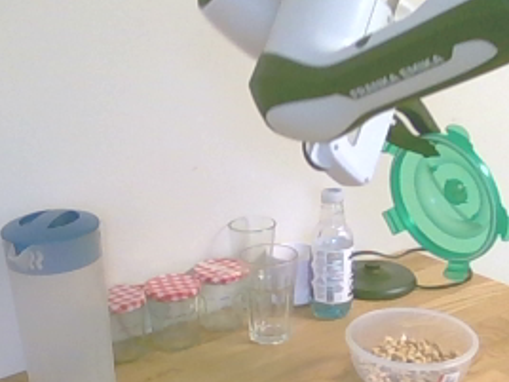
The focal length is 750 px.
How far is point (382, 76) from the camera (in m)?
0.533
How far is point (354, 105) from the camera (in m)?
0.575
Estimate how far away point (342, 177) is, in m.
0.780
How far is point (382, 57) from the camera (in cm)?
52.1
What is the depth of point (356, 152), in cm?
77.5
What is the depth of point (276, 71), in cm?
59.9
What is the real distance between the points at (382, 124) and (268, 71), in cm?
23.3
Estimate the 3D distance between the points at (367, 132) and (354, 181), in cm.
5.3
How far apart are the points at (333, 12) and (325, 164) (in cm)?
20.1
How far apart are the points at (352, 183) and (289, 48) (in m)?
0.223
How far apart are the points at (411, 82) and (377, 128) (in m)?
0.259
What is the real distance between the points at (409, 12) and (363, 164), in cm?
16.6
